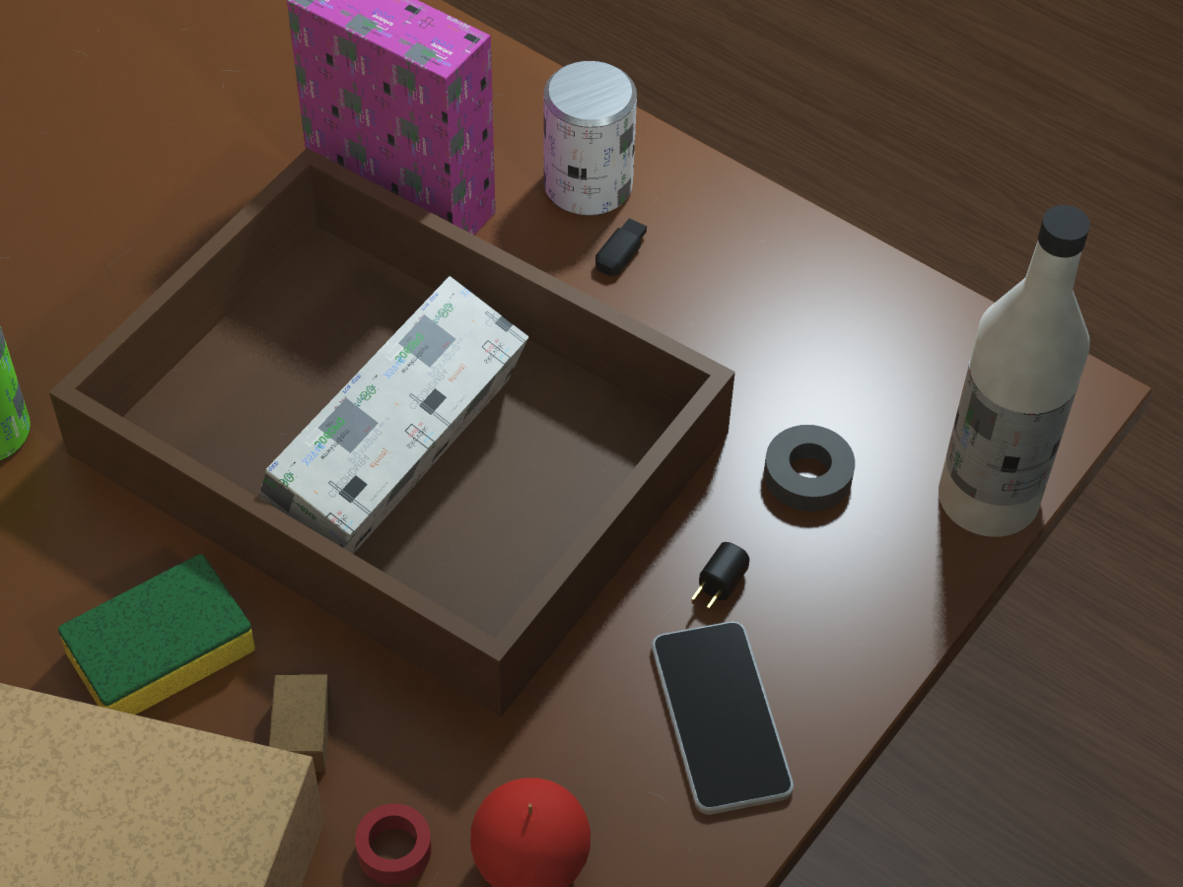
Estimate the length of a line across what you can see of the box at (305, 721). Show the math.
Physical size ≈ 3.8 cm
Endpoints: (271, 720), (327, 723)
Apparent size = √((327 - 271)² + (723 - 720)²) = 56 px
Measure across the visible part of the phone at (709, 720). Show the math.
Physical size ≈ 6.8 cm
Endpoints: (674, 730), (768, 704)
Apparent size = √((768 - 674)² + (730 - 704)²) = 98 px
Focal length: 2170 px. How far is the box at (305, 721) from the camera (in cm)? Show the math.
Distance = focal length · physical size / apparent size = 2170 · 3.8 / 56 = 147.2 cm
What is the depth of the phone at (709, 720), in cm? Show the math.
Distance = focal length · physical size / apparent size = 2170 · 6.8 / 98 = 150.6 cm
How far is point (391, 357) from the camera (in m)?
1.583
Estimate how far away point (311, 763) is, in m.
1.383
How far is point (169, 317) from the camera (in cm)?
164.5
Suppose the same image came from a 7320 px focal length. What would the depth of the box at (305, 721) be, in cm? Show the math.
Distance = focal length · physical size / apparent size = 7320 · 3.8 / 56 = 496.7 cm
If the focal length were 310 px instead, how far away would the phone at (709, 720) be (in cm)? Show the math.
Distance = focal length · physical size / apparent size = 310 · 6.8 / 98 = 21.5 cm
